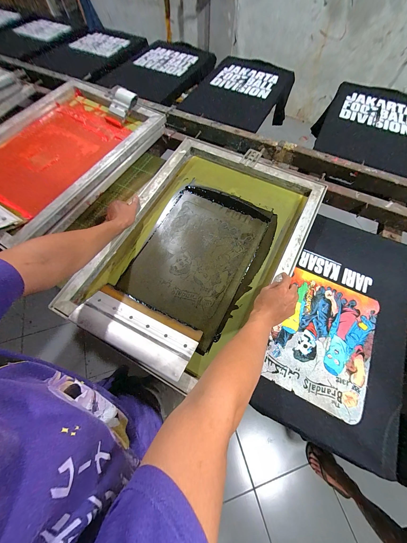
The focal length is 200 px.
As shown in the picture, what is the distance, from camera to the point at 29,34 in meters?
1.17

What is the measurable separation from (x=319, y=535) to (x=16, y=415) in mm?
1763

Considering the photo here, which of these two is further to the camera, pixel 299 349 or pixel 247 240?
pixel 247 240

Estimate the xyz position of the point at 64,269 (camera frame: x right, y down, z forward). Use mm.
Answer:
(-253, -3, 366)

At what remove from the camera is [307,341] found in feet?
1.66

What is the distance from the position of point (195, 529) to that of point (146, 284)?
1.521ft

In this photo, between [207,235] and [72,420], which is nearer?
[72,420]

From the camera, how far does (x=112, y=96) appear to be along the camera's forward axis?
739mm

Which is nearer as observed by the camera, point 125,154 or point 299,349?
point 299,349

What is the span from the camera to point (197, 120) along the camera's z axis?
2.711 ft

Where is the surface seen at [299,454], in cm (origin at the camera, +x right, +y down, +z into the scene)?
(52.6, 100.2, 109.8)

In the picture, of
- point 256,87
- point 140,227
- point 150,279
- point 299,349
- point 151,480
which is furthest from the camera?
point 256,87

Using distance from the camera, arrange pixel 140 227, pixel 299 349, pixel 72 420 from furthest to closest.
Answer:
pixel 140 227 → pixel 299 349 → pixel 72 420

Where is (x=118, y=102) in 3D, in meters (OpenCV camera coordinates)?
(-0.309, -0.612, 0.727)

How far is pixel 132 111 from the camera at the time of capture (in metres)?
0.73

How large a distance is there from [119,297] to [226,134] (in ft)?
2.44

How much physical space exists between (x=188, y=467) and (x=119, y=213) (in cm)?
56.1

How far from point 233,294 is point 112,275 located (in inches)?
13.69

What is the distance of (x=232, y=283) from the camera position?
561mm

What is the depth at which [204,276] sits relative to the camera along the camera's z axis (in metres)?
0.57

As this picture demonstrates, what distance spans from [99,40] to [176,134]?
3.557 feet

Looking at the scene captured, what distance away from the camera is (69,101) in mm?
775

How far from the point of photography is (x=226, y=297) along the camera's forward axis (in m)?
0.55
